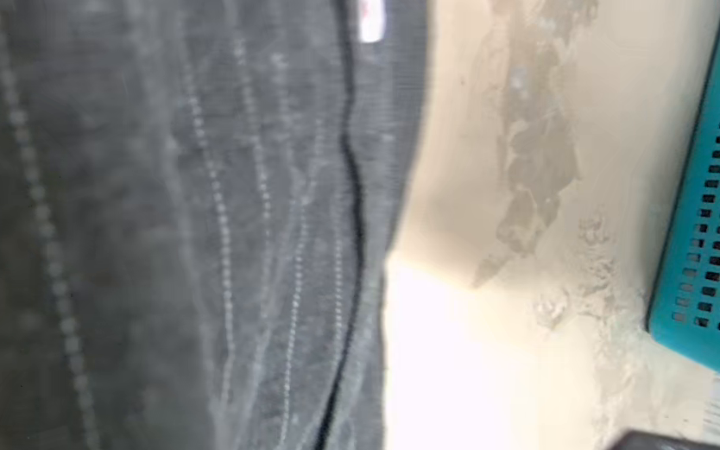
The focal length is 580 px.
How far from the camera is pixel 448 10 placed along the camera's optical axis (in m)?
0.27

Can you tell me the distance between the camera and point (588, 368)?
0.47 m

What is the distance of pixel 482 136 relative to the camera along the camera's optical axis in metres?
0.31

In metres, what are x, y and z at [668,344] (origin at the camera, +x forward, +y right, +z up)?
(0.531, 0.215, -0.082)

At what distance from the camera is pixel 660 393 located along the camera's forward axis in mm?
608

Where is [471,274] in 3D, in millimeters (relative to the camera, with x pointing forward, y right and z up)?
(320, 49, -22)

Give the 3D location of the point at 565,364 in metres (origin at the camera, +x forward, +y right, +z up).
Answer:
(0.433, 0.120, -0.082)

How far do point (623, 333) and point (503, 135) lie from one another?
9.75 inches

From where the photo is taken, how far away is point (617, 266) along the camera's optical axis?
18.83 inches

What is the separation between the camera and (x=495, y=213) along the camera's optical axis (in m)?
0.33

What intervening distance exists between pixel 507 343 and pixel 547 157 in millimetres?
98

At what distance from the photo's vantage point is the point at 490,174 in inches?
12.58

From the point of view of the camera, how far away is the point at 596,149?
0.42 metres

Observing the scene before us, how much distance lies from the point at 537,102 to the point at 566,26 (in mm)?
45

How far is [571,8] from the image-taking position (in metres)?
0.36

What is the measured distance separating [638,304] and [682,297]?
0.092 feet
